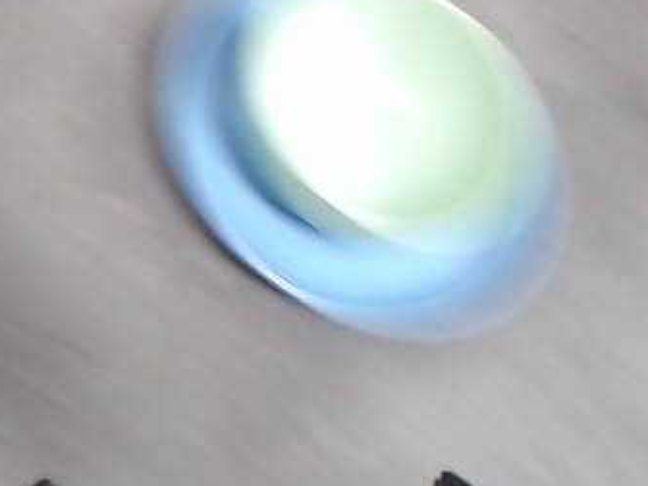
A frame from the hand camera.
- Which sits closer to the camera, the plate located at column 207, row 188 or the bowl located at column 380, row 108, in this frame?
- Measured from the camera, the closer of the plate located at column 207, row 188 and the bowl located at column 380, row 108 is the plate.
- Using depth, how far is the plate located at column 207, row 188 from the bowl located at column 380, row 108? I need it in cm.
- distance from the plate located at column 207, row 188 to the bowl located at column 380, row 108 is roughly 11.9 cm
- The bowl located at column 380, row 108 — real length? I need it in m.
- The longest side of the bowl located at column 380, row 108 is approximately 0.231 m.
